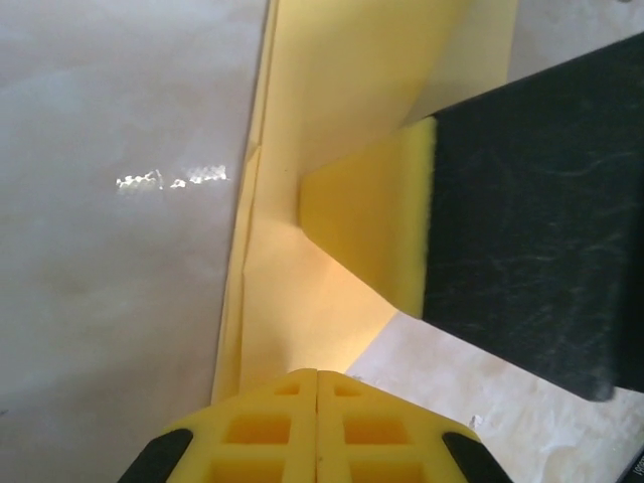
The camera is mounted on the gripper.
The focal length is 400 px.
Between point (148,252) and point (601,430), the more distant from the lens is point (601,430).
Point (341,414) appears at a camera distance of 7 centimetres.
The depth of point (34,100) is 7 centimetres.
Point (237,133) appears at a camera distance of 9 centimetres.
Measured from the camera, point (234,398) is 7 centimetres away.
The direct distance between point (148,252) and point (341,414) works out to 5 centimetres.
